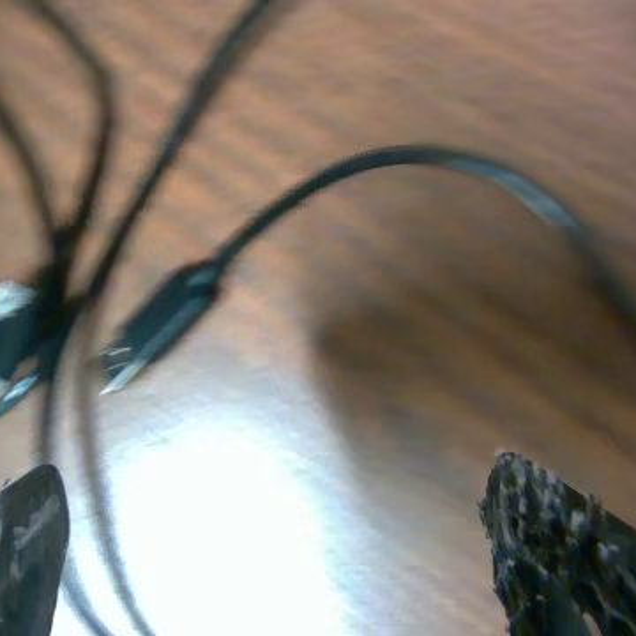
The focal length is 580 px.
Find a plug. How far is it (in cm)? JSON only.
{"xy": [184, 297], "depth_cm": 16.9}
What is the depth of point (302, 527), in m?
0.157
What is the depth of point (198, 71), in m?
0.173
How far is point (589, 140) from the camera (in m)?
0.144
